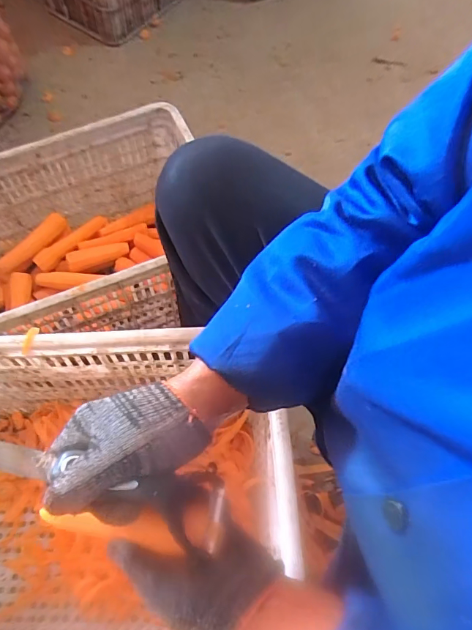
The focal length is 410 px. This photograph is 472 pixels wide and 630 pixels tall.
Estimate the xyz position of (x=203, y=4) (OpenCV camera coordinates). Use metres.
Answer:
(-0.127, -1.068, 1.601)

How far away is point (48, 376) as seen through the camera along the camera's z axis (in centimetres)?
64.4

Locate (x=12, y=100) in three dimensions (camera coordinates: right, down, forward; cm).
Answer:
(-68.2, -63.5, 127.6)

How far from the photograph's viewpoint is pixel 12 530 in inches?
27.09

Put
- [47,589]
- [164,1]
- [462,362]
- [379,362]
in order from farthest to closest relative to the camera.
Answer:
[164,1], [47,589], [379,362], [462,362]

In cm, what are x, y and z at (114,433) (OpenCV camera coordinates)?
(-8.5, 8.4, 27.4)

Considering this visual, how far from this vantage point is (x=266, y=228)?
1.465ft

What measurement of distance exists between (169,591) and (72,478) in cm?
10.7

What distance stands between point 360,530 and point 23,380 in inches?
22.86

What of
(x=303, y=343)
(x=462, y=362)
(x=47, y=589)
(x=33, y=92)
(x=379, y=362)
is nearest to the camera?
(x=462, y=362)

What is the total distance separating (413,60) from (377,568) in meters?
1.533

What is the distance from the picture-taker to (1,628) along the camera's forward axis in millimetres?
611

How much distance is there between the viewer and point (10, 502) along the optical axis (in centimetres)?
70.9

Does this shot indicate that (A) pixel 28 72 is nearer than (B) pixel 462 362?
No

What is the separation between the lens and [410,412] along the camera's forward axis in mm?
238

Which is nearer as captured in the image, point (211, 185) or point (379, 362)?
point (379, 362)

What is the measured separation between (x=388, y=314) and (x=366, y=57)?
138.3 centimetres

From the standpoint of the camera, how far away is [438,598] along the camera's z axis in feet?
0.701

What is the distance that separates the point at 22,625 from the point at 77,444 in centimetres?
60.4

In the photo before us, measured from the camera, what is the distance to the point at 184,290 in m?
0.533

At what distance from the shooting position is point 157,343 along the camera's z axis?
21.90 inches

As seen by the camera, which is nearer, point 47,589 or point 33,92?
point 47,589

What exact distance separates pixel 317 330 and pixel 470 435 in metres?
0.129
